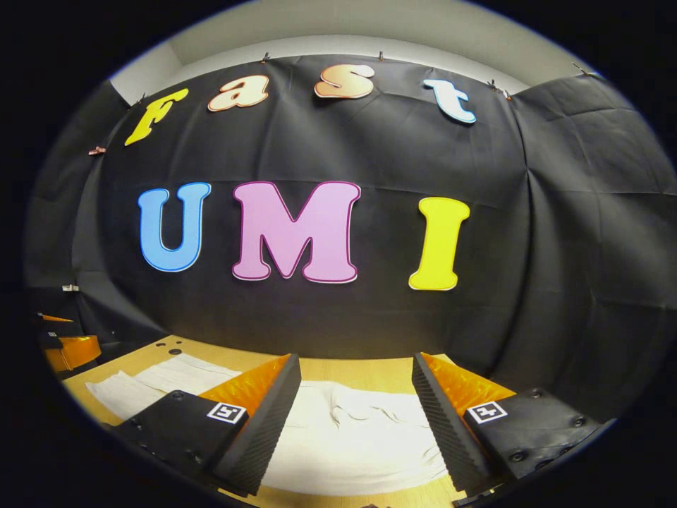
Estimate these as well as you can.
Q1. The surface at column 369, row 384 or the surface at column 313, row 342: which one is nearer the camera?
A1. surface at column 369, row 384

Q2. Looking at this photo, what's the depth of the surface at column 525, row 312? Give it in mm.
A2. 547

Q3. Is it more than 900 mm from the camera to the surface at column 240, row 232?
A3. nope

Q4. what's the real distance the surface at column 369, row 384 to the surface at column 505, row 221
Give it in mm.
A4. 665

Q5. Give the depth of the surface at column 268, row 271 relative to the camera. Give it in mm.
A5. 561

Q6. Straight-line distance, the surface at column 525, row 312 to the surface at column 240, row 232? Give it in mm.
A6. 928

